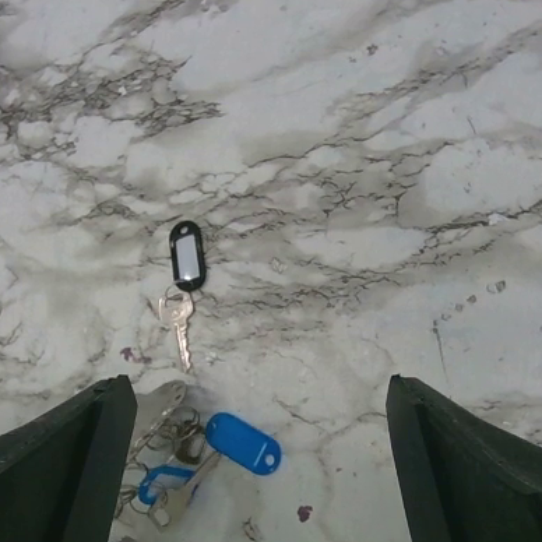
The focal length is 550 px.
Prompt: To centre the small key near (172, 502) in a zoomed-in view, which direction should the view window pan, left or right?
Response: Left.

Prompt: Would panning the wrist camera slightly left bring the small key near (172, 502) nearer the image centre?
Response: Yes.

